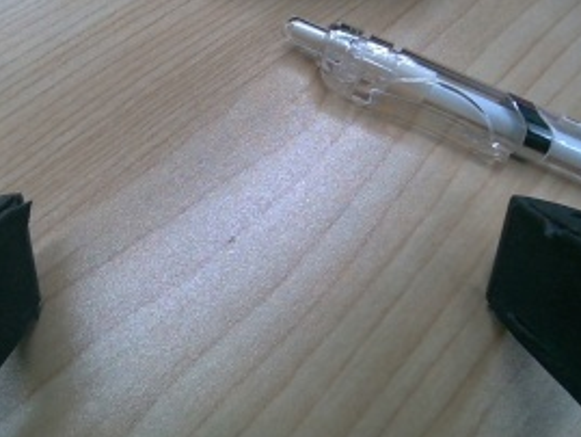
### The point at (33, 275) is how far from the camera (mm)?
Roughly 77 millimetres.

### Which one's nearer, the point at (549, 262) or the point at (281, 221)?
The point at (549, 262).

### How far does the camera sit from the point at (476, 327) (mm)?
Roughly 99 millimetres.

